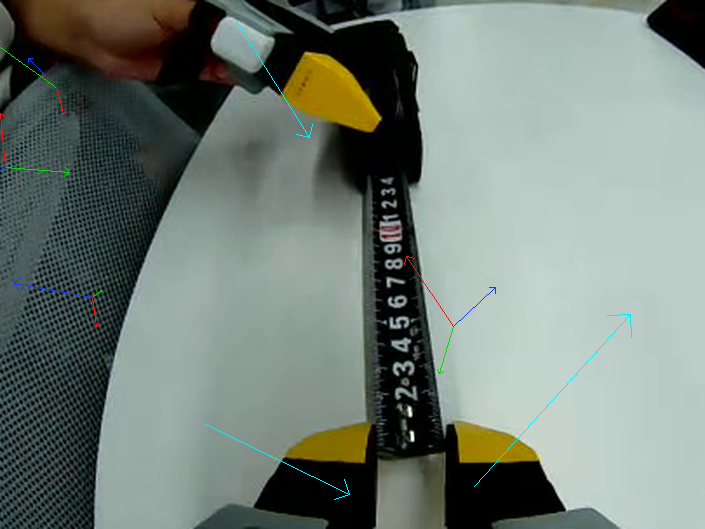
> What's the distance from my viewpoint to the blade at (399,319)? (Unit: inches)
About 5.5 in
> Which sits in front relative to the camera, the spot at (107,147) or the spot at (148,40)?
The spot at (148,40)
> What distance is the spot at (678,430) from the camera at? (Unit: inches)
About 3.9 in
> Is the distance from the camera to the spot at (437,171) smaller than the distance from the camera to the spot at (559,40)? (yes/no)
Yes
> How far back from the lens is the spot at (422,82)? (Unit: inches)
About 11.2 in
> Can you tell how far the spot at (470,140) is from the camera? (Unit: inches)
About 8.9 in
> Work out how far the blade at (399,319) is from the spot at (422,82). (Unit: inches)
About 9.1 in
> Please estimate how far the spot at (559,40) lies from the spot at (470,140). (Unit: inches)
About 9.0 in
